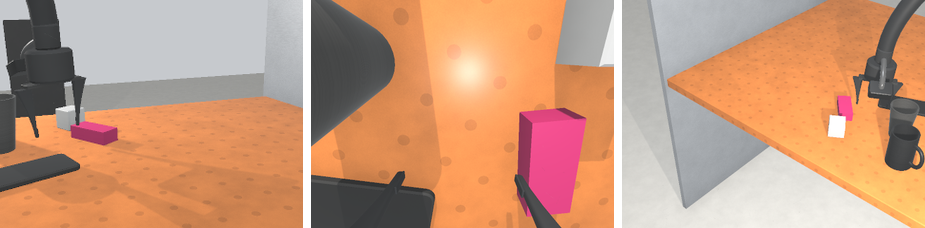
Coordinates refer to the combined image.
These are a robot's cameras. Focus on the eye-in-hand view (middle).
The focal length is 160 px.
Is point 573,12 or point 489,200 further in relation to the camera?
point 489,200

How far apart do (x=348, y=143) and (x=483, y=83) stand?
0.13 metres

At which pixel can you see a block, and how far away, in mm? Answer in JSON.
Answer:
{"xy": [550, 156], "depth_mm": 123}

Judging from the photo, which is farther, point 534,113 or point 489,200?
point 489,200

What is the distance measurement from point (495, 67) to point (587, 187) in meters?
0.16

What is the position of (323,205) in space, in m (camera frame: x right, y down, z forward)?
(-0.129, 0.084, 0.151)

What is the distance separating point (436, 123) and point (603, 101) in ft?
0.46

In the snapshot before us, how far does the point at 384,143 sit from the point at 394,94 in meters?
0.05

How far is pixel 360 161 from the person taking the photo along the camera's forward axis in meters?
0.15

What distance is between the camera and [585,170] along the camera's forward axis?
15.9 cm

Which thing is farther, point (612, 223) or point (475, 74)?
point (612, 223)

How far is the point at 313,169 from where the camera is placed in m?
0.15

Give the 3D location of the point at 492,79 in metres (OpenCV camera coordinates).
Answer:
(0.023, -0.027, 0.127)

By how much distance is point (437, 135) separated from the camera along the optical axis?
141 mm

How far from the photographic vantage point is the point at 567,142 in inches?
4.69

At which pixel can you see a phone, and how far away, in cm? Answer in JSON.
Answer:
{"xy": [357, 195], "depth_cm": 14.9}

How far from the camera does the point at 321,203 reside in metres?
0.15

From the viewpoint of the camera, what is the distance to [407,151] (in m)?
0.14

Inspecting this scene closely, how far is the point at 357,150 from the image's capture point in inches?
5.63
